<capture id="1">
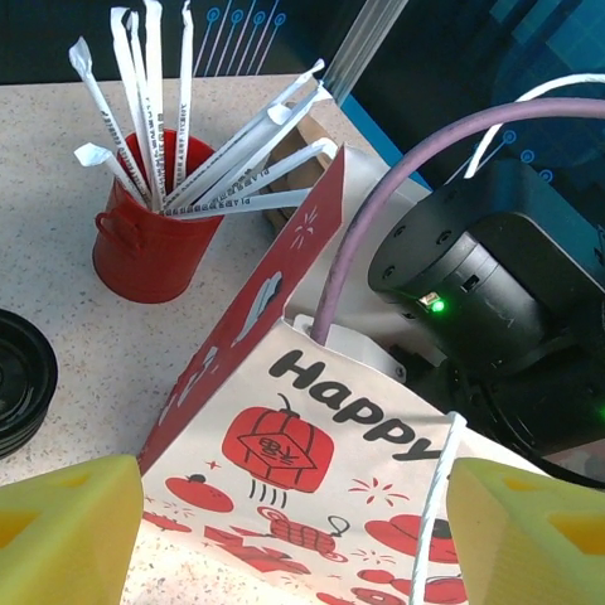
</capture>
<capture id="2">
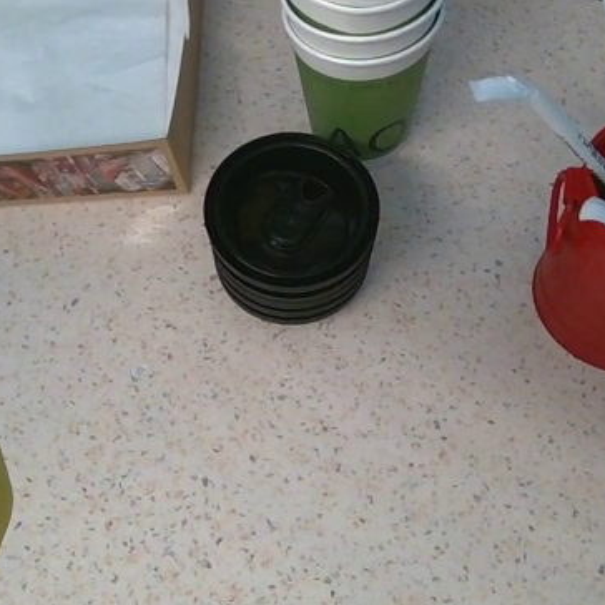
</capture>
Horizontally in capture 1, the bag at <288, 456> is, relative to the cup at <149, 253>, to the right.
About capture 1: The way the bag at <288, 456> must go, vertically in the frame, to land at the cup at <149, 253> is up.
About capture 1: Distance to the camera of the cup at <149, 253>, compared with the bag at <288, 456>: farther.
